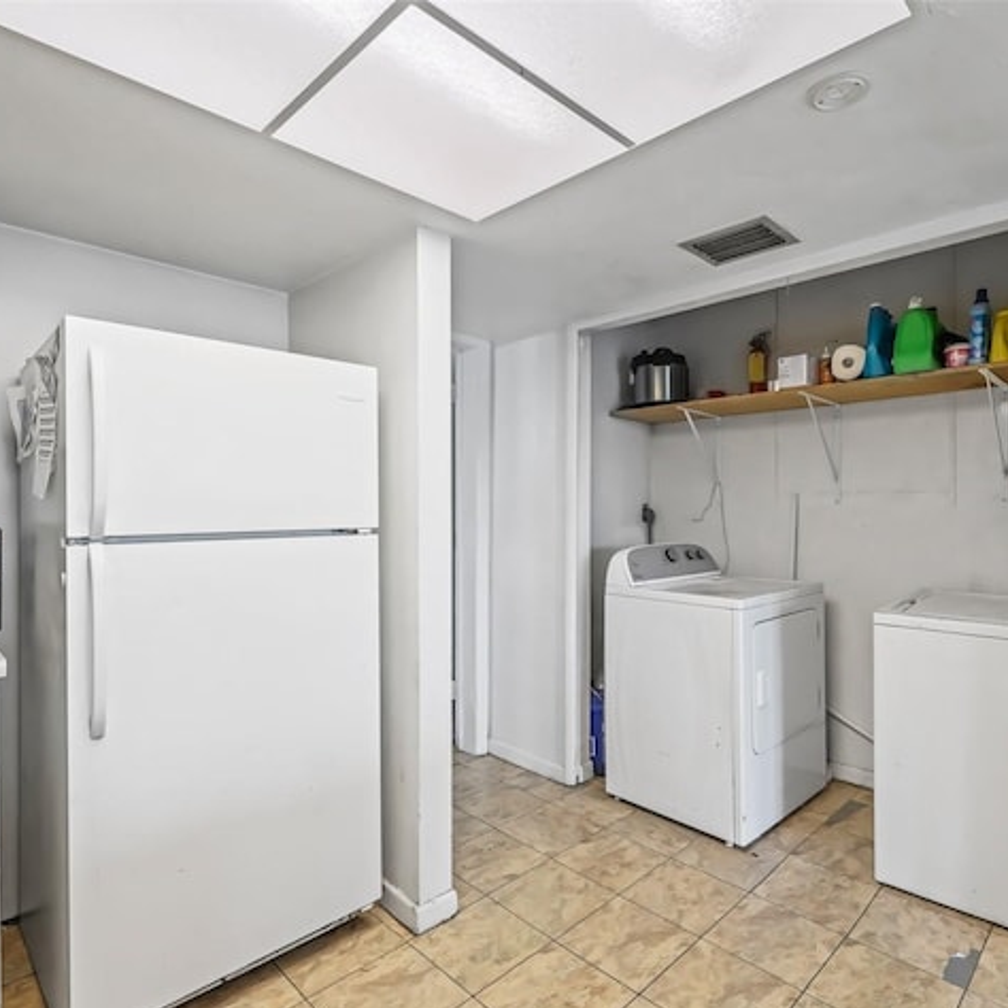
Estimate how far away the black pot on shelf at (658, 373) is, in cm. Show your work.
Edge pixels: (628, 376), (689, 376)
Physical size ≈ 29.4 cm
Size in the image = 689 − 628 = 61 px
Focal length ≈ 680 px
Depth = focal length × physical size ÷ size in the image = 680 × 29.4 ÷ 61 = 327.7 cm
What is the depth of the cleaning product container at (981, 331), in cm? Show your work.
Edge pixels: (982, 287), (977, 365)
Physical size ≈ 27.1 cm
Size in the image = √((982 − 977)² + (365 − 287)²) = 78 px
Depth = focal length × physical size ÷ size in the image = 680 × 27.1 ÷ 78 = 236.3 cm
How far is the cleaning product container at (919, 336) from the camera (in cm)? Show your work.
Edge pixels: (913, 297), (917, 373)
Physical size ≈ 28.1 cm
Size in the image = √((917 − 913)² + (373 − 297)²) = 76 px
Depth = focal length × physical size ÷ size in the image = 680 × 28.1 ÷ 76 = 251.4 cm
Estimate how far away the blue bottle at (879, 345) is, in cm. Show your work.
Edge pixels: (881, 304), (877, 377)
Physical size ≈ 28.1 cm
Size in the image = √((881 − 877)² + (377 − 304)²) = 73 px
Depth = focal length × physical size ÷ size in the image = 680 × 28.1 ÷ 73 = 261.8 cm
